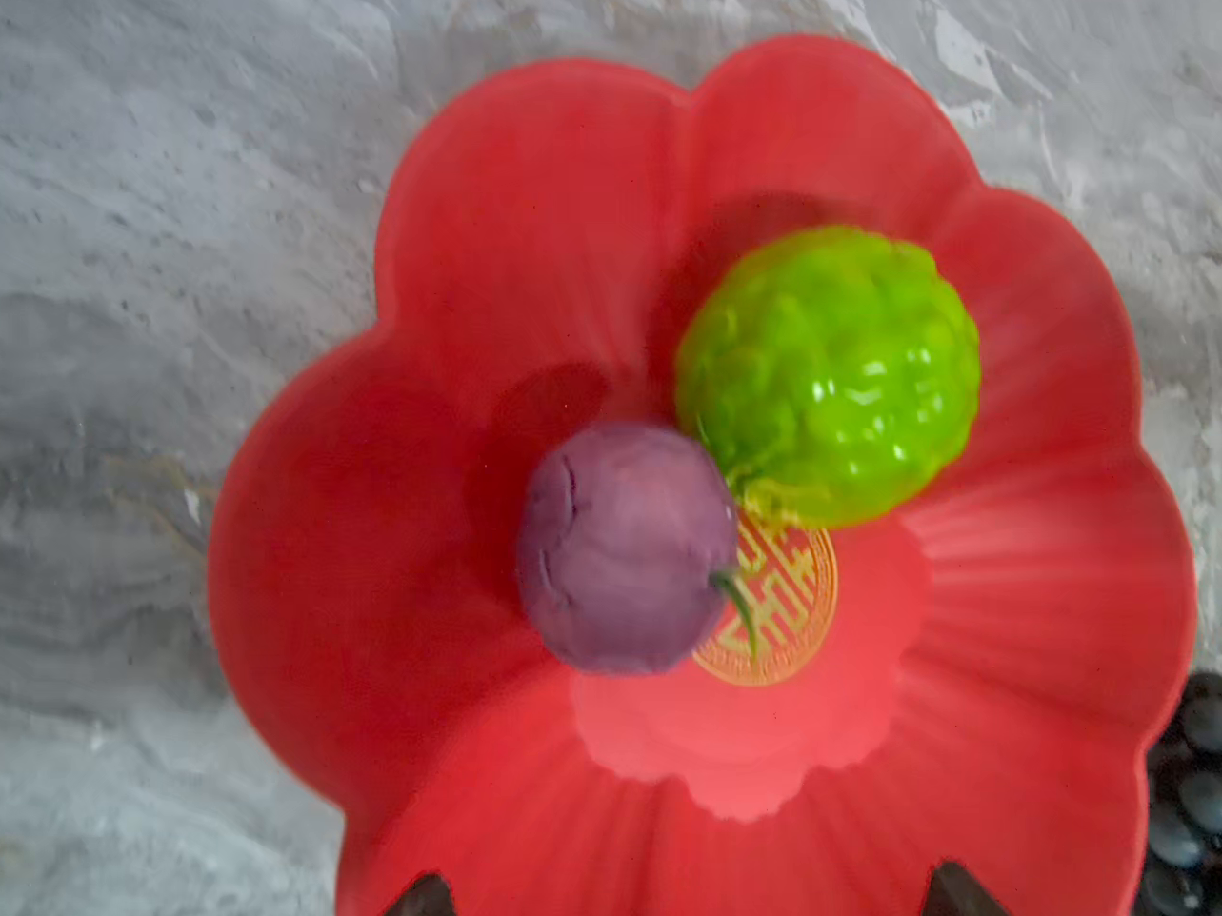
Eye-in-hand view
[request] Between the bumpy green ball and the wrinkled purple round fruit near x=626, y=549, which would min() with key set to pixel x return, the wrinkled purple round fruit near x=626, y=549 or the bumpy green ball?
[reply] The wrinkled purple round fruit
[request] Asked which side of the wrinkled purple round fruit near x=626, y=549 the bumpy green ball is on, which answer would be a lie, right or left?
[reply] Left
